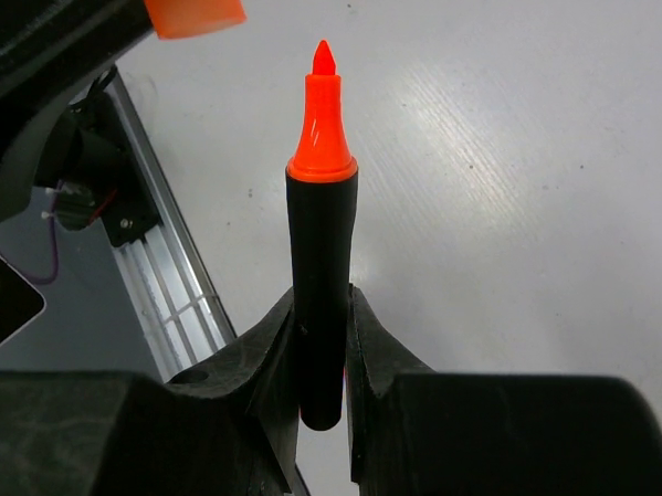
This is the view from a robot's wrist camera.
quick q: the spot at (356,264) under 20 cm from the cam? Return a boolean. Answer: False
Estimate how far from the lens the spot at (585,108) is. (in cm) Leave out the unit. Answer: 35.2
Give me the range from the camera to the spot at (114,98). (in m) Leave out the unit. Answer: 0.537
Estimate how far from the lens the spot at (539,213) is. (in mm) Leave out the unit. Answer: 357
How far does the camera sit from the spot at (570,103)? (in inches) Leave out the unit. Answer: 14.0
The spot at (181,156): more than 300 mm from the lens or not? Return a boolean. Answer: True
